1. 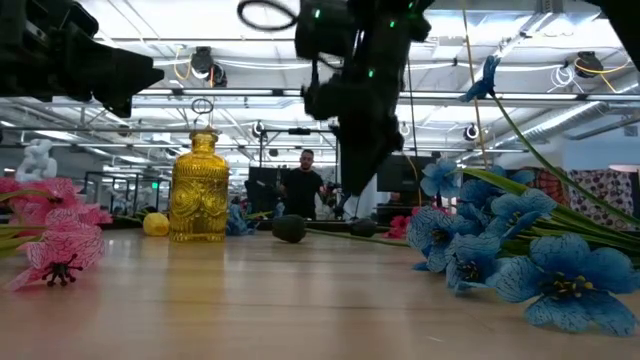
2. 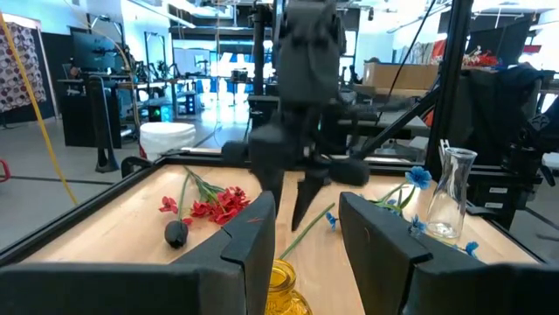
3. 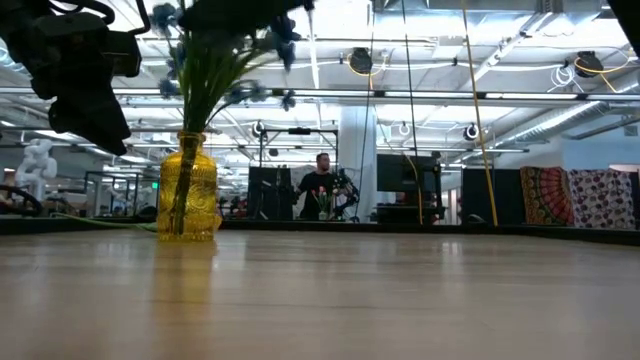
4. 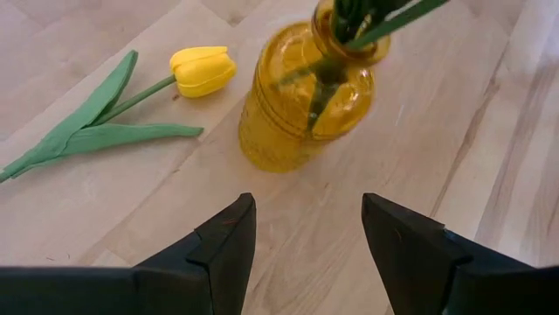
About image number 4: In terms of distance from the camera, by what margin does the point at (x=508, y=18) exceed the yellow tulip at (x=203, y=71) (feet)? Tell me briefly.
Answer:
Looks like 0.5 feet.
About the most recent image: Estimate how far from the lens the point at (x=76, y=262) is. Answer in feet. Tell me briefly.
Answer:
Looks like 0.6 feet.
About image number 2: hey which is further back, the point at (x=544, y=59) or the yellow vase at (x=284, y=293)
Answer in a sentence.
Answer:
That's the point at (x=544, y=59).
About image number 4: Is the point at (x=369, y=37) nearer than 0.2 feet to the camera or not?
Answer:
Nope.
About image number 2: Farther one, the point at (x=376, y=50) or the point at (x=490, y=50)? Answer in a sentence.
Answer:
The point at (x=376, y=50), it's more distant.
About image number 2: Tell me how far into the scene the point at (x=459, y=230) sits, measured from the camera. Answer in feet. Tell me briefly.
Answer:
1.6 feet from the camera.
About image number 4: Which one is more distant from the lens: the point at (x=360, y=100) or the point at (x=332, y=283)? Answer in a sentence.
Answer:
It's the point at (x=332, y=283).
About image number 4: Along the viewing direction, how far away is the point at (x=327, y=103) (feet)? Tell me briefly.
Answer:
Looks like 0.4 feet.
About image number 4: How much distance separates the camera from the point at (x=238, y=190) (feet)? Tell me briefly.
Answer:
Estimated at 0.7 feet.
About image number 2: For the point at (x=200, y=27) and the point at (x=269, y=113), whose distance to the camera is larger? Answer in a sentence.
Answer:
The point at (x=200, y=27) is the more distant one.
